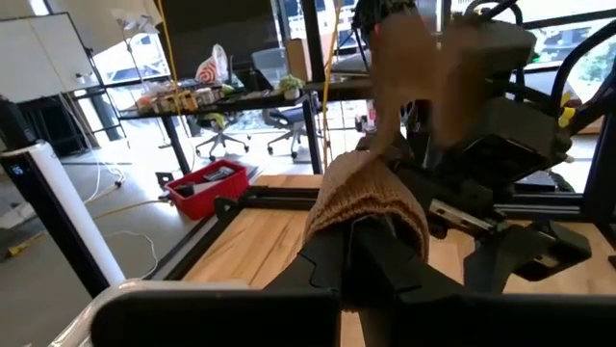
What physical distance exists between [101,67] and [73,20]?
0.522 meters

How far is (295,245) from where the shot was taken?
64.8 centimetres

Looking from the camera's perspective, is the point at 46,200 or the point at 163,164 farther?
the point at 163,164

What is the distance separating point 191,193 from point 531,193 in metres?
2.466

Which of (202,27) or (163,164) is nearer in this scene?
(202,27)

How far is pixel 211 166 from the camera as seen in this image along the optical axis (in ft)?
9.624

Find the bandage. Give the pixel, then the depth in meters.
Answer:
(371, 197), 0.097 meters

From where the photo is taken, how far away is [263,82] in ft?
7.704

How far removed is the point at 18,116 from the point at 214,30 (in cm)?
229.7

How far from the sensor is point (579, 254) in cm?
22.3

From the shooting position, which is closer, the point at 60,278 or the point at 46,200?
the point at 46,200

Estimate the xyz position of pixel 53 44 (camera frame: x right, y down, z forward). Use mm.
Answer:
(-2771, -1417, 3309)

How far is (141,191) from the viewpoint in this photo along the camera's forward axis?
10.576ft

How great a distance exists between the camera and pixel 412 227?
98mm

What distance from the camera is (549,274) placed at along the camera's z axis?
24.5cm

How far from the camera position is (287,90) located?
1997 millimetres

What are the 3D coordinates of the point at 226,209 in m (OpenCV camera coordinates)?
(-0.218, 0.085, 0.805)

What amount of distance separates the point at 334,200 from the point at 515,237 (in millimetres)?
191
